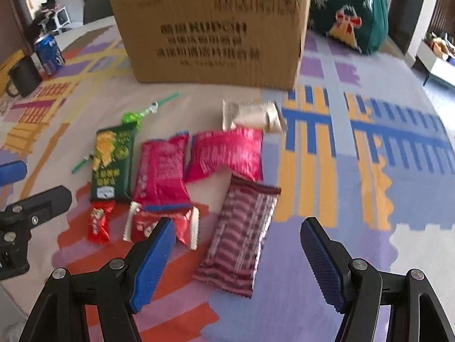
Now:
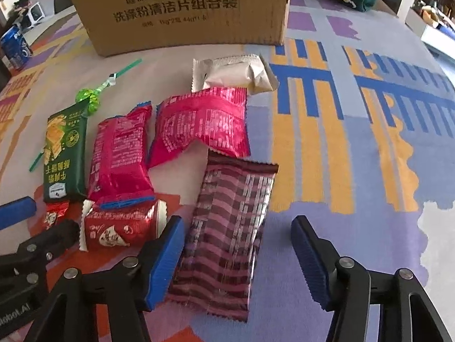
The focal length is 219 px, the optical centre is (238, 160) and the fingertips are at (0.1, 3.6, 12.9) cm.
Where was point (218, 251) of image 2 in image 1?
[234, 245]
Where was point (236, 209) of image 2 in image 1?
[249, 217]
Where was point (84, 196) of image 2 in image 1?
[130, 199]
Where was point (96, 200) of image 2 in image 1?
[141, 202]
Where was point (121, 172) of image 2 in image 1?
[165, 184]
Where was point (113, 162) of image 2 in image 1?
[159, 175]
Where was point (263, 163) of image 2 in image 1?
[270, 187]
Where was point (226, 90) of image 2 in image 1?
[248, 131]
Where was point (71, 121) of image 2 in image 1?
[121, 138]
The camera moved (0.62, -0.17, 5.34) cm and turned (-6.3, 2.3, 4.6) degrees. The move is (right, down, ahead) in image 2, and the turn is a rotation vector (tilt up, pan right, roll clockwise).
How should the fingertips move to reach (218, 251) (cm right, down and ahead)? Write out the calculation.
Match in image 1: (234, 245)
Lens distortion: small
Corrected for the turn = (234, 245) rotated by (6.3, -2.3, -4.6) degrees = (231, 219)
Disparity in y = 219 - 251 = -32 px
Pixels from centre = 219 - 160 = 59 px
Depth = (focal length × move down - pixels from centre × move ahead) / disparity = (219 × (-0.17) - 59 × 5.34) / (-32) = (-37.23 - 315.06) / (-32) = -352.29 / (-32) = 11.0 cm
Right of the camera ≈ -1.1 cm
Down from the camera ≈ 4.9 cm
From the fingertips = (right, down, depth) - fingertips = (-1.1, 4.9, 11.0) - (0.1, 3.6, 12.9) = (-1.2, 1.3, -1.9) cm
Between the fingers? yes
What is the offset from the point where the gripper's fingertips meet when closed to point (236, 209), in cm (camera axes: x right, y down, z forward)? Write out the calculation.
Match in image 1: (249, 217)
Lens distortion: small
Corrected for the turn = (249, 217) rotated by (6.3, -2.3, -4.6) degrees = (244, 191)
Disparity in y = 191 - 209 = -18 px
Pixels from centre = 191 - 160 = 31 px
Depth = (focal length × move down - pixels from centre × move ahead) / disparity = (219 × (-0.17) - 31 × 5.34) / (-18) = (-37.23 - 165.54) / (-18) = -202.77 / (-18) = 11.3 cm
Right of the camera = (x - centre x) × depth / focal length = (236 - 238) × 11.3 / 219 = -0.1 cm
Down from the camera = (y - centre y) × depth / focal length = (209 - 160) × 11.3 / 219 = 2.5 cm
From the fingertips = (right, down, depth) - fingertips = (-0.1, 2.5, 11.3) - (0.1, 3.6, 12.9) = (-0.2, -1.1, -1.6) cm
Between the fingers? maybe
